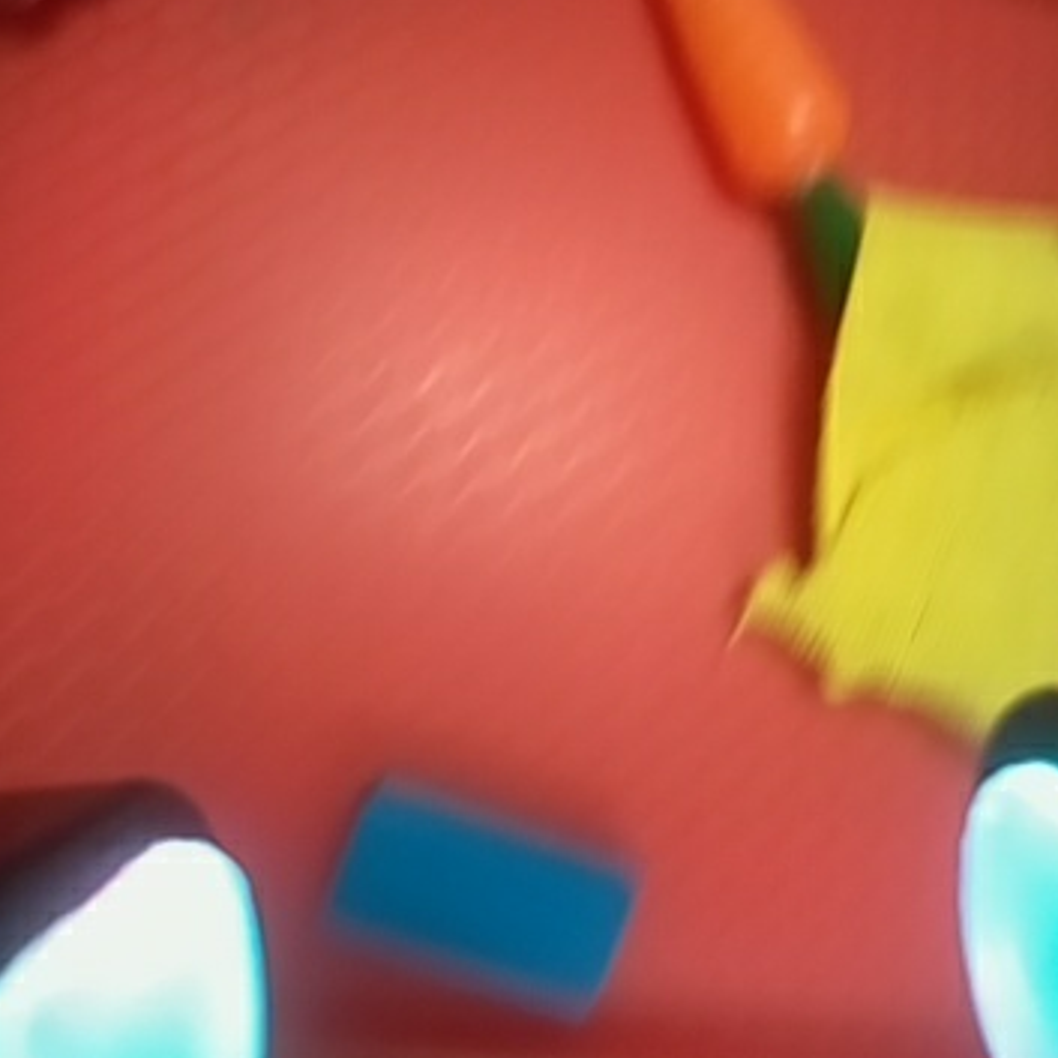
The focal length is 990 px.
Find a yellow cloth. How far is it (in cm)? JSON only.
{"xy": [1008, 388], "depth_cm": 23.5}
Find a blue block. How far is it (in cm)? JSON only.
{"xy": [454, 885], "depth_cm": 20.8}
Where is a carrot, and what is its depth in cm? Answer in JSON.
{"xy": [774, 103], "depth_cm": 22.3}
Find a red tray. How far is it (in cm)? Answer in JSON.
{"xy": [268, 373], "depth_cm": 21.5}
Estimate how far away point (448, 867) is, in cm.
20.8
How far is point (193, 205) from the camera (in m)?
0.215
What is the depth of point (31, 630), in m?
0.201
